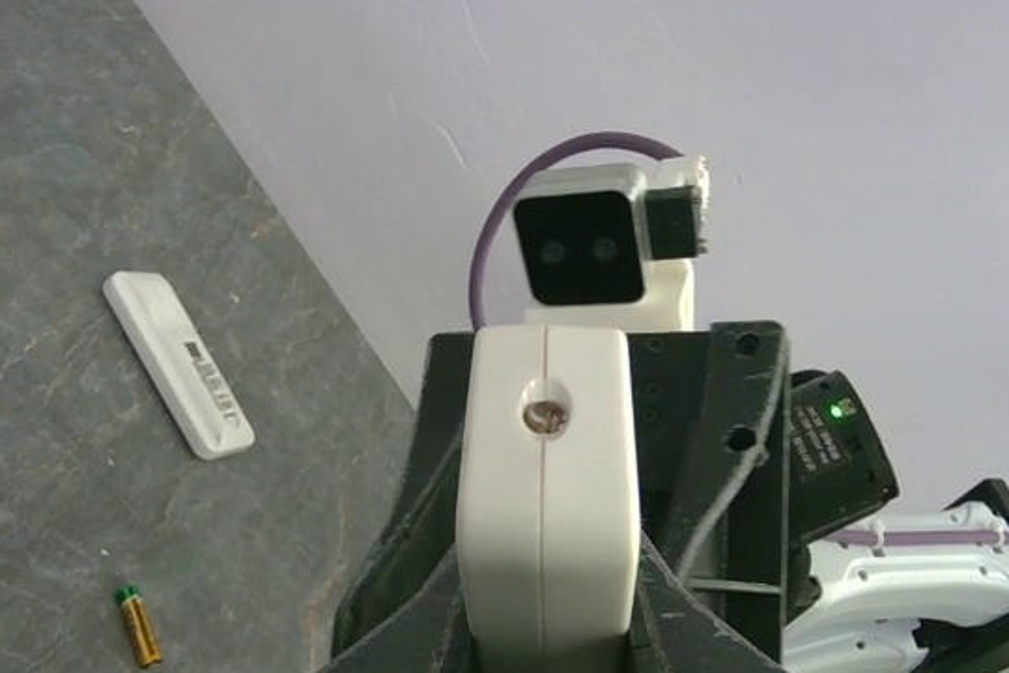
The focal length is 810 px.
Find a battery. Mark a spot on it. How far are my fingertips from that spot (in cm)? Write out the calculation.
Where the fingertips would meet: pixel (551, 541), depth ≈ 14.9 cm
Battery: pixel (139, 629), depth ≈ 40.8 cm
Ahead = object depth − fingertip depth = 40.8 − 14.9 = 25.9 cm
Right of the fingertips ≈ -21.3 cm
Down from the fingertips ≈ 7.8 cm
Straight-line distance = √(ahead² + right² + down²) = √(25.9² + (-21.3)² + 7.8²) = 34.4 cm
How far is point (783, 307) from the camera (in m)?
0.742
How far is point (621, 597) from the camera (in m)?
0.094
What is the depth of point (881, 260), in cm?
71.5
